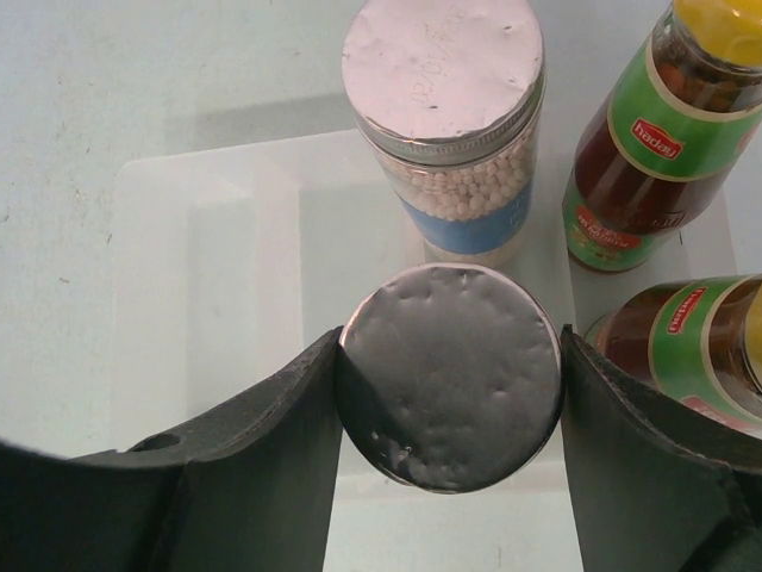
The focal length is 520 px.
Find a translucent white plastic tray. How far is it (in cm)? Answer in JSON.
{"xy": [263, 229], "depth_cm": 30.4}
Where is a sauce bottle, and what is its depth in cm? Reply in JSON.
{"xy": [670, 130], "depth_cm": 13.2}
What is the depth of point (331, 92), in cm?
31.7
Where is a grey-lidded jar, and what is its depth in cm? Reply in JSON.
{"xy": [442, 58], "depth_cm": 14.0}
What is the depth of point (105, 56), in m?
0.34
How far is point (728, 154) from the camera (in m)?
0.14
